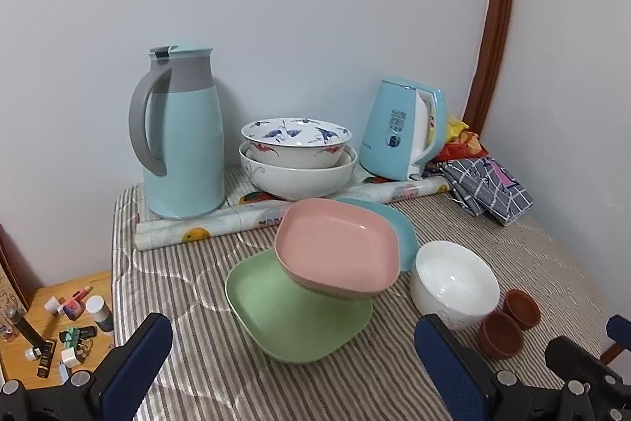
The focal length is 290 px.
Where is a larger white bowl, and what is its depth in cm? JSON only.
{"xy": [454, 285], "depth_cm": 33.6}
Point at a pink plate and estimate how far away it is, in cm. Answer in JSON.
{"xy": [334, 246], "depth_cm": 35.1}
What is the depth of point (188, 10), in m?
0.332
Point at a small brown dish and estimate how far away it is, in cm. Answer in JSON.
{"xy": [502, 341], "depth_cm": 27.7}
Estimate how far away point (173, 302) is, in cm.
30.4
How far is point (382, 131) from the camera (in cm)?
52.7
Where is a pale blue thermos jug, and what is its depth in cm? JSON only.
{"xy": [176, 116], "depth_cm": 31.8}
